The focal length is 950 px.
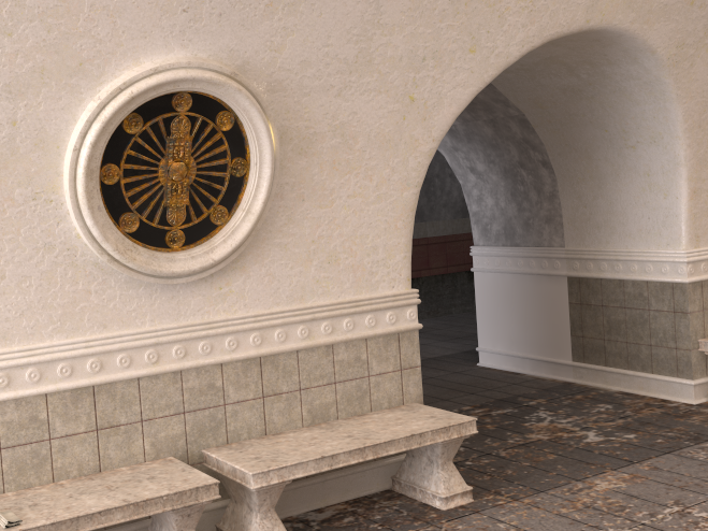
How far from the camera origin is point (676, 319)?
25.6 ft

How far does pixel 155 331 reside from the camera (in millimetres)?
5203

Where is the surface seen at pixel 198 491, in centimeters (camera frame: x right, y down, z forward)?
(-77, 111, 472)

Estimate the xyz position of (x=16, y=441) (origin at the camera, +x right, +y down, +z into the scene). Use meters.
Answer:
(-1.71, 0.89, 4.82)

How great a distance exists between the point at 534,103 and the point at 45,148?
474 centimetres

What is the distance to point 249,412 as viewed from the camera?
554cm

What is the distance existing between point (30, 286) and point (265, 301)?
1374 mm

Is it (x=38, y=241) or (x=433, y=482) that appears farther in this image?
(x=433, y=482)

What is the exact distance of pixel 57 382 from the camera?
492cm

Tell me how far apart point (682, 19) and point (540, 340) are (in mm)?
3473

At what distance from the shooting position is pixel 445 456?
5720 millimetres

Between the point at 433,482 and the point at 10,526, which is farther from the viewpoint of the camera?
the point at 433,482

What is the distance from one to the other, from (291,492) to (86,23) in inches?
116

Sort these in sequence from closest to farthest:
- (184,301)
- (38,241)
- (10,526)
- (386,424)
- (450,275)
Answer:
(10,526) → (38,241) → (184,301) → (386,424) → (450,275)

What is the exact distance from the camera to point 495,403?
8.19 meters

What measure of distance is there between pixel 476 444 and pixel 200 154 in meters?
2.99

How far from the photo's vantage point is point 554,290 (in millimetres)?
8892

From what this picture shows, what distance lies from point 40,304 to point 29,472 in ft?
2.81

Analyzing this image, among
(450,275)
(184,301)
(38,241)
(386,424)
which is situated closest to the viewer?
(38,241)

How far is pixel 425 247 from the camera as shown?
54.3ft

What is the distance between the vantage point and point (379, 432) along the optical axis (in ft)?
18.1

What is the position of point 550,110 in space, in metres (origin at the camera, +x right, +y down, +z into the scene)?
(1.68, -1.33, 8.15)
